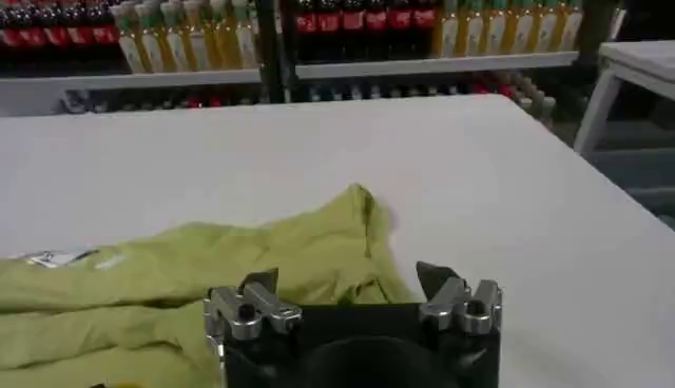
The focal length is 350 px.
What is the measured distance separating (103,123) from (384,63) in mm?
775

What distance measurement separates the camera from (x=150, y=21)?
103.7cm

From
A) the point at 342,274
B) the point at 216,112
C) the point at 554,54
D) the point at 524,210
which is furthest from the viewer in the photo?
the point at 554,54

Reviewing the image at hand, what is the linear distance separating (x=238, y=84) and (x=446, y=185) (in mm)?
1089

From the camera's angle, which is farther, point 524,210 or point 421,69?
point 421,69

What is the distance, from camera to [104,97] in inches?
51.19

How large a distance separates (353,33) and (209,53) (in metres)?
0.45

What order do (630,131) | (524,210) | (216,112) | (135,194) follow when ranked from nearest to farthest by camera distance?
(524,210), (135,194), (216,112), (630,131)

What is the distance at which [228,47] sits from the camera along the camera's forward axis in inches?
42.38

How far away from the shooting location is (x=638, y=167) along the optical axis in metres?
1.70

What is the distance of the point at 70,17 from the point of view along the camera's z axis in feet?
3.35

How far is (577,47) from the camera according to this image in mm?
1072

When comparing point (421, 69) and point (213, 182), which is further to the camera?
point (421, 69)

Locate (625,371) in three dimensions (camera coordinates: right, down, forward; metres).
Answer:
(0.187, 0.112, 0.228)

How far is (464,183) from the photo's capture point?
1.361ft

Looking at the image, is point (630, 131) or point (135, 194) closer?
point (135, 194)

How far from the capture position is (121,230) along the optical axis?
0.37 m

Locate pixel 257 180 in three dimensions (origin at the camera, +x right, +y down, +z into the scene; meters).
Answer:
(-0.105, -0.025, 0.437)

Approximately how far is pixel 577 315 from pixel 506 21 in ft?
3.41

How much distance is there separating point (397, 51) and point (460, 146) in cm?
71.5

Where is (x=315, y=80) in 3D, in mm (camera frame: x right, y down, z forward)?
(-92, -425, 1235)

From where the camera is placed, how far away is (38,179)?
0.46 meters

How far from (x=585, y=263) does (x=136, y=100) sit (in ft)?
4.90
